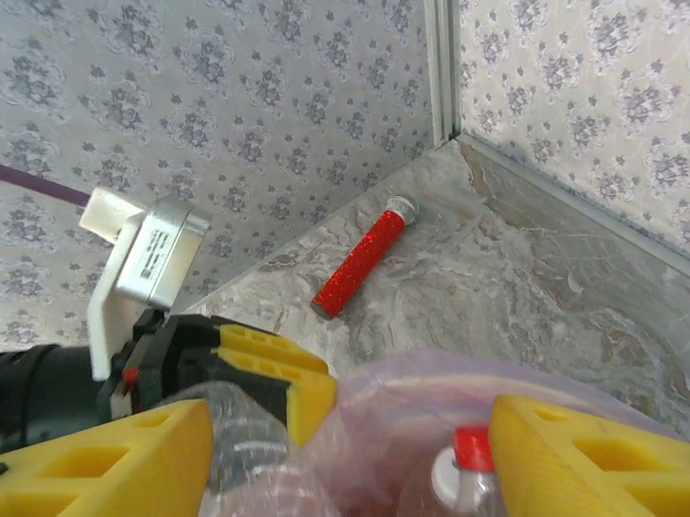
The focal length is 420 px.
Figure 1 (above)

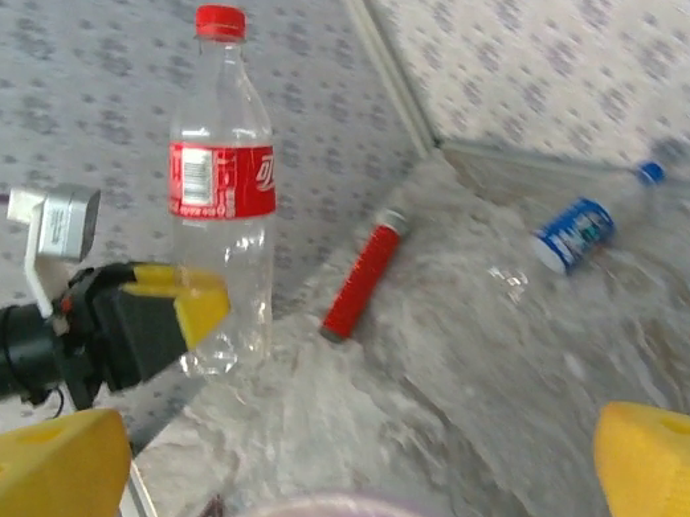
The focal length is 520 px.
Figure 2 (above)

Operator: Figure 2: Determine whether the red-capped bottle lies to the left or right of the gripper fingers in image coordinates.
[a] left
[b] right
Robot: a
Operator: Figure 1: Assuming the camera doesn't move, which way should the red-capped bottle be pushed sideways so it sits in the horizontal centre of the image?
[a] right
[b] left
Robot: b
